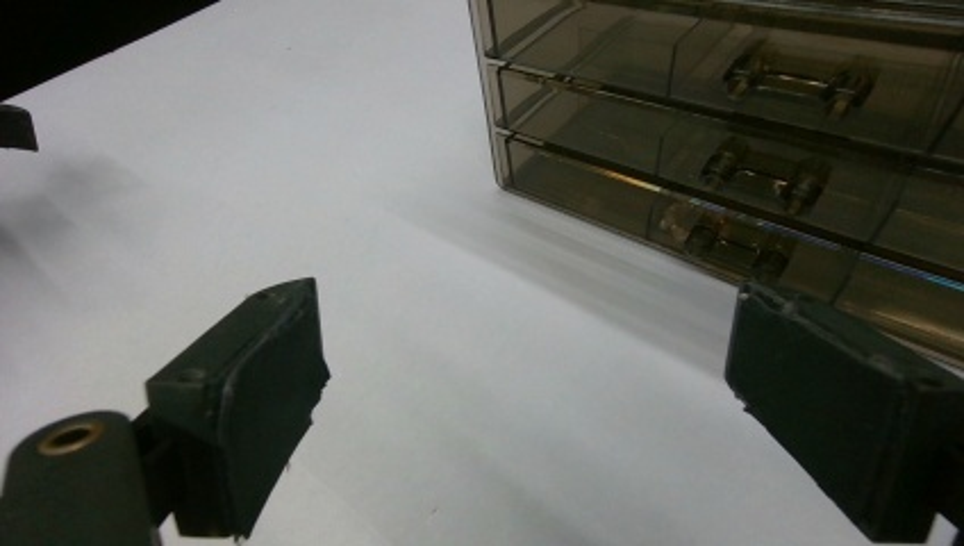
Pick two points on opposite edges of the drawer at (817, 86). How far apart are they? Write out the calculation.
Real size ≈ 2.6 cm
Edges: (812, 129), (824, 34)
Apparent size = √((824 − 812)² + (129 − 34)²) = 96 px
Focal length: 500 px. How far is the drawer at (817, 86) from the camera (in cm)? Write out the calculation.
Distance from the camera = focal length × real size ÷ apparent size = 500 × 2.6 ÷ 96 = 13.5 cm
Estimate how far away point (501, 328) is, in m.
0.201
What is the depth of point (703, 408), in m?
0.168
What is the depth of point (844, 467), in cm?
7.1
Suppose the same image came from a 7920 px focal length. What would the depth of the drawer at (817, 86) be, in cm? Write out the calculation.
Distance from the camera = focal length × real size ÷ apparent size = 7920 × 2.6 ÷ 96 = 214.5 cm
